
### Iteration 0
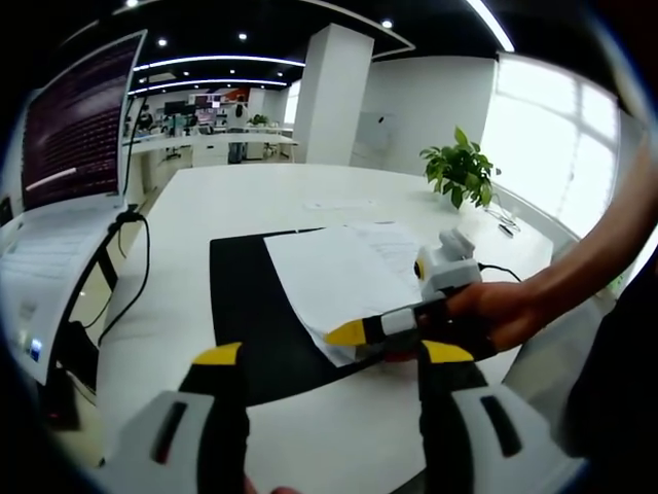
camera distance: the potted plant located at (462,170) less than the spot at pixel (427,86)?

Yes.


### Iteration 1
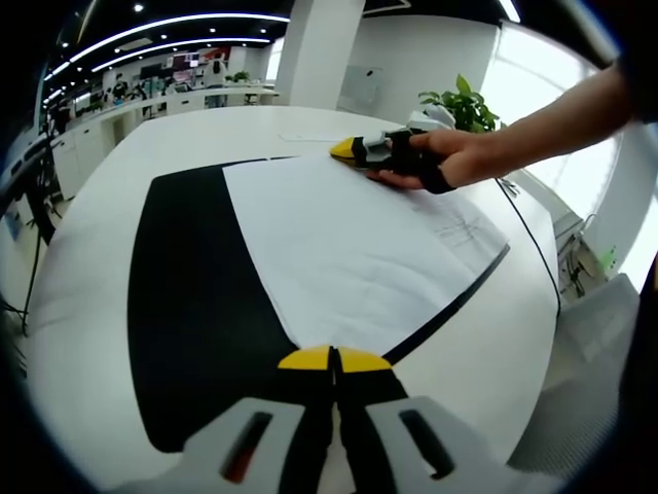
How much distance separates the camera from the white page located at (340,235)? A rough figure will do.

Around 8 inches.


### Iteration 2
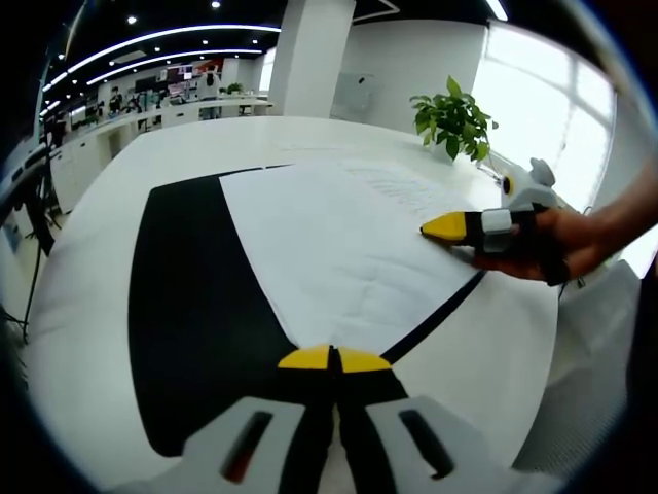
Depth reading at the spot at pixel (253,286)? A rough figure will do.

Around 6 inches.

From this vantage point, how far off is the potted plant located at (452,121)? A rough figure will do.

Around 26 inches.

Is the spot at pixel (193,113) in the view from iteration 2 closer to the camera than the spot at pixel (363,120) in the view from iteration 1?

No.


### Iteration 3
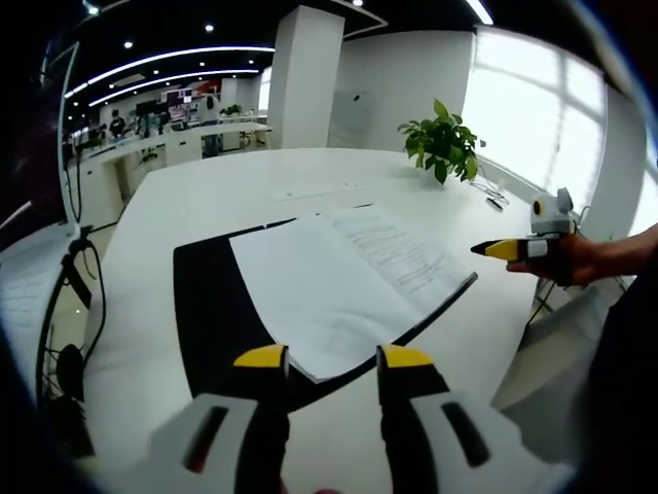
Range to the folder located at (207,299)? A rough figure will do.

Around 10 inches.


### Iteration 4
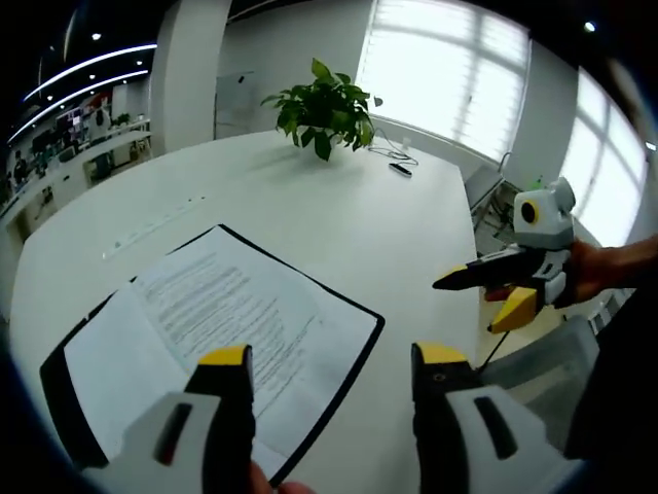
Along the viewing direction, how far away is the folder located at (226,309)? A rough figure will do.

Around 9 inches.

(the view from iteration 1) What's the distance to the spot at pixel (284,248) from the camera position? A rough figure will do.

Around 7 inches.

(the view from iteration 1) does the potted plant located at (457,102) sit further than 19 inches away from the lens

Yes.

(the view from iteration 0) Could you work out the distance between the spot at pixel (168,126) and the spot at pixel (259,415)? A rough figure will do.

Around 226 inches.

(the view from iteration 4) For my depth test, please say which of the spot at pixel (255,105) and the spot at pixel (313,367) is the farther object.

The spot at pixel (255,105).

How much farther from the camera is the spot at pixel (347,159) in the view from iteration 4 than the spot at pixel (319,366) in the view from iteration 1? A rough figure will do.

30 inches.

